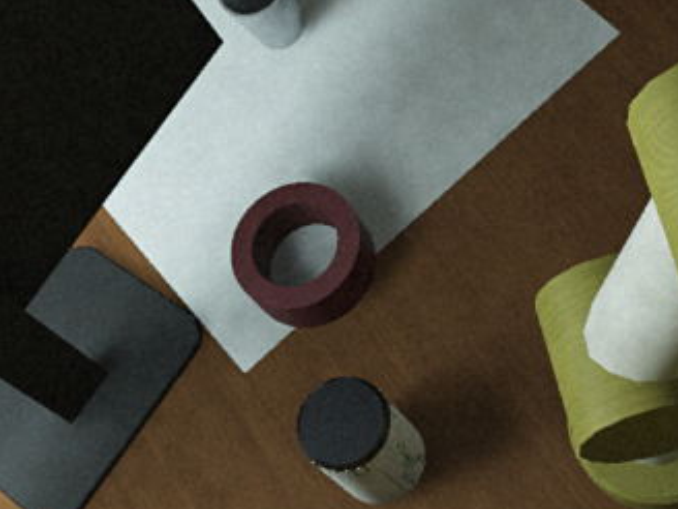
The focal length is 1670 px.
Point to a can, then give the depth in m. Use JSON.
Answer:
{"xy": [360, 439], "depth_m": 1.243}

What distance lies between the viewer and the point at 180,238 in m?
1.48

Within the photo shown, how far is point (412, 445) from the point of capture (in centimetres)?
130.0

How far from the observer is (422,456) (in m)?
1.33

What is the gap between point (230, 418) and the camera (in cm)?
140.4

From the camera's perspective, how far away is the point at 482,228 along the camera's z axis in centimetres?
140.0

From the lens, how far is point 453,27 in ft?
4.86

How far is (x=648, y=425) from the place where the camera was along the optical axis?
1101 millimetres

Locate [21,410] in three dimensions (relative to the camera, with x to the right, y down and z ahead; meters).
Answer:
(-0.279, 0.137, 1.457)

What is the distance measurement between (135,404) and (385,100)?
34.4cm

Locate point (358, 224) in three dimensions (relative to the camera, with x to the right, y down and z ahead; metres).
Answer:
(0.016, -0.025, 1.382)

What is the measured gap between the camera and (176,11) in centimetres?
131.6
